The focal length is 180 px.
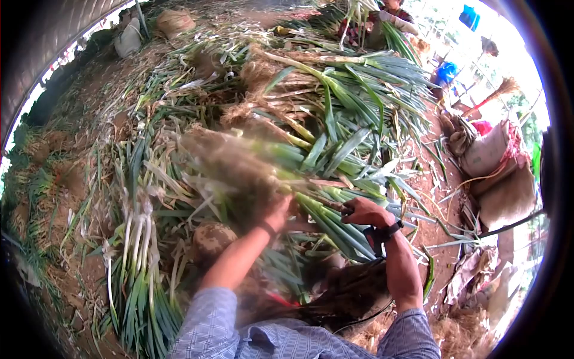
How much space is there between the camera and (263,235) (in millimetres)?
437

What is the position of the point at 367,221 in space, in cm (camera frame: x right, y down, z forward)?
(22.9, 12.2, 40.4)

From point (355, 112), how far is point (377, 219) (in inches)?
18.05

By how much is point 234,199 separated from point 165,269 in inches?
21.63

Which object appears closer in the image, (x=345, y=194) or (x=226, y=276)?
(x=226, y=276)

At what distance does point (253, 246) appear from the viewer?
398mm

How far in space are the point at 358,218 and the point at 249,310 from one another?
0.378 m

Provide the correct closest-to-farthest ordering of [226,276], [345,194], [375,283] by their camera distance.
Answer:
[226,276] → [375,283] → [345,194]

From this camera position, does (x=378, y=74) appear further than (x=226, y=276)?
Yes

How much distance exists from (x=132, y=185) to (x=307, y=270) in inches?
38.43

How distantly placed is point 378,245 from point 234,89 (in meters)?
1.184

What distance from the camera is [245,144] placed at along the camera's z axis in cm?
59.7

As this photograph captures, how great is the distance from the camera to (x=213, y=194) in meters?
0.706

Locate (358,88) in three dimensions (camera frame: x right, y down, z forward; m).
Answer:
(0.349, -0.351, 0.656)

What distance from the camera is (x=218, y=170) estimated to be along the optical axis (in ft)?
2.642

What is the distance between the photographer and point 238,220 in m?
0.776

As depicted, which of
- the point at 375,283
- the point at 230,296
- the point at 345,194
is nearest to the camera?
the point at 230,296

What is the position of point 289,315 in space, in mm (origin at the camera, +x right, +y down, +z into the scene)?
(40, 411, 408)

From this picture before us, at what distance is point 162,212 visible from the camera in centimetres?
72.9

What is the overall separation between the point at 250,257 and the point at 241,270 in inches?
1.56

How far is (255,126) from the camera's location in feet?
2.296

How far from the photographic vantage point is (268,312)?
15.95 inches

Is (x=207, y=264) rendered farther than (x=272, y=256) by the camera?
No
